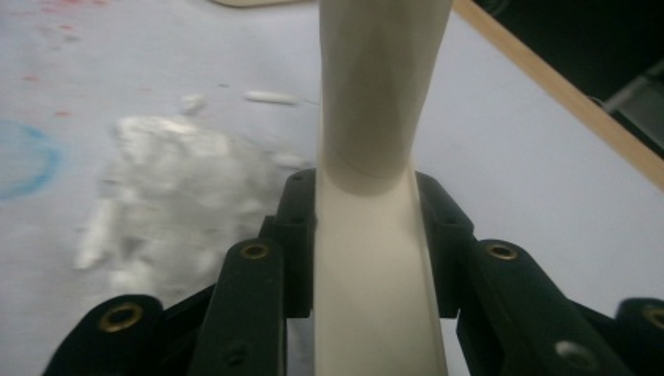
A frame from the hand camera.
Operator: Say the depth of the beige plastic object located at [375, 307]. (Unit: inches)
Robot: 3.6 inches
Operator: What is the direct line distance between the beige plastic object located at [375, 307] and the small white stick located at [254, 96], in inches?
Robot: 6.3 inches
